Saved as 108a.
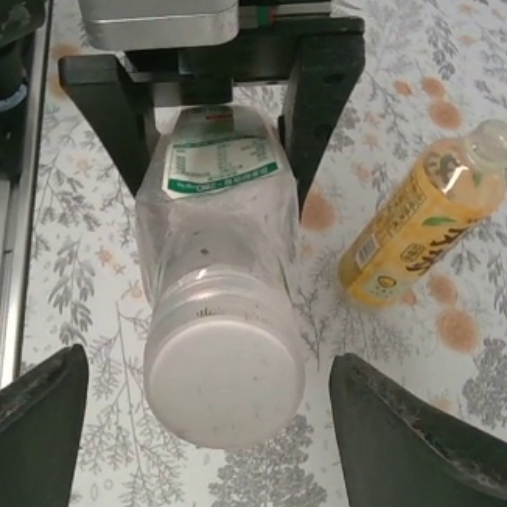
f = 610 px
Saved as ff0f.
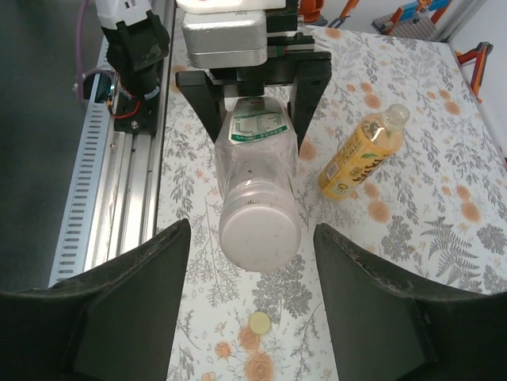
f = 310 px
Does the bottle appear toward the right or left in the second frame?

right

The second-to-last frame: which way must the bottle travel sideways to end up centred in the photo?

left

